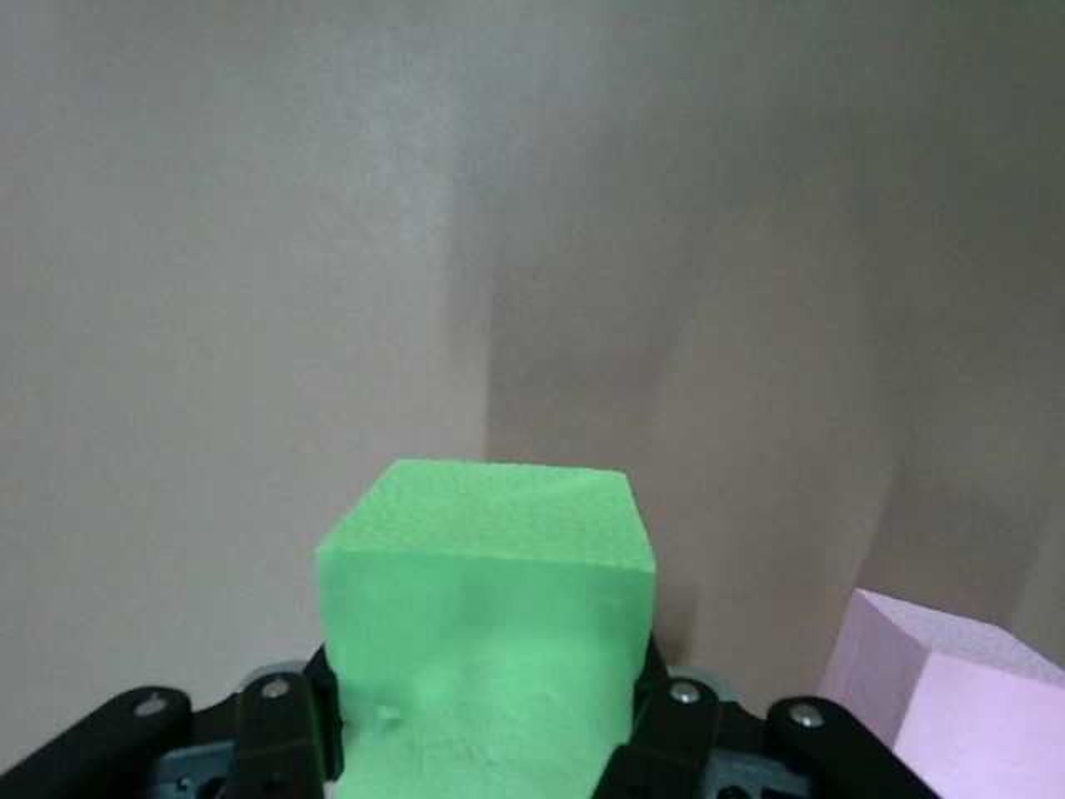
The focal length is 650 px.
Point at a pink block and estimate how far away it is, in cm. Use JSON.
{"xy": [944, 686], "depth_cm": 20.1}
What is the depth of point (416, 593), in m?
0.113
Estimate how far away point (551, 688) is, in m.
0.116
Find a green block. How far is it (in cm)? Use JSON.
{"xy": [486, 590], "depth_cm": 11.2}
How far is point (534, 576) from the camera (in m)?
0.111
